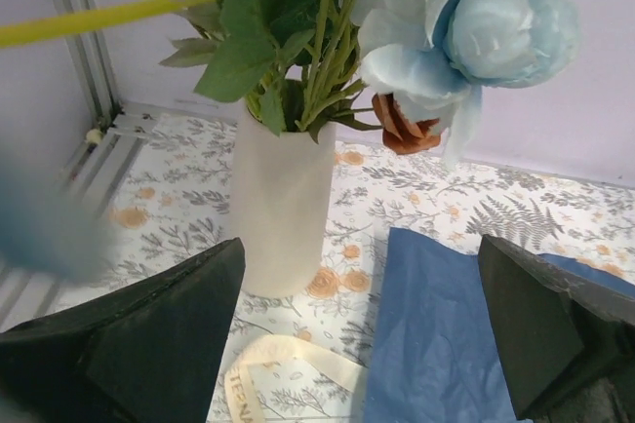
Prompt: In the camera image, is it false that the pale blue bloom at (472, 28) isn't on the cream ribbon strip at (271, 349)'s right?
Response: Yes

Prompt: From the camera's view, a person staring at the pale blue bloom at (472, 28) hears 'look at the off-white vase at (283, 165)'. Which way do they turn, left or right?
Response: Left

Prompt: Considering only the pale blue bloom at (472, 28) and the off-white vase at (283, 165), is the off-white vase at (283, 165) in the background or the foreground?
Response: The background

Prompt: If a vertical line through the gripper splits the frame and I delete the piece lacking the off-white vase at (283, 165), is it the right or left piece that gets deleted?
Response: Right

